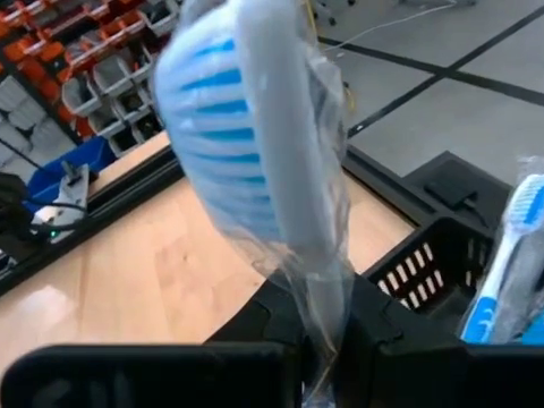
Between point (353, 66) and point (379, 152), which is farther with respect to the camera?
point (353, 66)

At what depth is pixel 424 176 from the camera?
79.4 cm

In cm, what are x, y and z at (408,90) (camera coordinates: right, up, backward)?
(71.5, 59.5, -192.4)

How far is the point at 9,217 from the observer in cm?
43.8

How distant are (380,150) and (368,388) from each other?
1.71 meters

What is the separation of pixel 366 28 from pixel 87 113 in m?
2.02

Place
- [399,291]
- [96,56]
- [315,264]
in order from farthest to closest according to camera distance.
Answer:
[96,56] → [399,291] → [315,264]

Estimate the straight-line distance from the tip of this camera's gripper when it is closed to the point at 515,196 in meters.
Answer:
0.12

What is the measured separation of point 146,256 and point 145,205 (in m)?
0.10

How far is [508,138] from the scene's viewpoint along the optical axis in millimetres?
1403

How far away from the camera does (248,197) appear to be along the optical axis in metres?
0.07

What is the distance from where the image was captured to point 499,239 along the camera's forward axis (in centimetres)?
17.5

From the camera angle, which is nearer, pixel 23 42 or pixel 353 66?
pixel 23 42

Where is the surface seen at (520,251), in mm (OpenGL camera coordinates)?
(110, -21, -162)

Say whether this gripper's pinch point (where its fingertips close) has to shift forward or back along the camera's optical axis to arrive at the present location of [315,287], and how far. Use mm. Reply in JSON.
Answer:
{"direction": "back", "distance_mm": 40}

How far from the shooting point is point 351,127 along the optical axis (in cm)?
190.1

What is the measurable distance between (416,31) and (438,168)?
195.5 centimetres

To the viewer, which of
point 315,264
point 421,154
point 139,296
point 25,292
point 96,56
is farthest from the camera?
point 96,56

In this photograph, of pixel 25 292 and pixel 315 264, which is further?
pixel 25 292

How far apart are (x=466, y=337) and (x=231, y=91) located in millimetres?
160

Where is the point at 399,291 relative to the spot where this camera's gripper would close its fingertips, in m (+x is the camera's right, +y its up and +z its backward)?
(0.063, -0.031, -0.102)

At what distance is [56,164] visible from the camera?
84.52 inches

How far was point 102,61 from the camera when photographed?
185.6 centimetres

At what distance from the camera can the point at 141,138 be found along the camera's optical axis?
2.05 meters

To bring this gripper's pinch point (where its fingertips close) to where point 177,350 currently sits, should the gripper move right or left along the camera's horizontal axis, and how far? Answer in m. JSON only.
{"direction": "left", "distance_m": 0.019}

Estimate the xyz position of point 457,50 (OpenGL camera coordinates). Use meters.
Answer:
(1.009, 0.836, -1.997)

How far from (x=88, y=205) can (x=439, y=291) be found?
1.468 ft
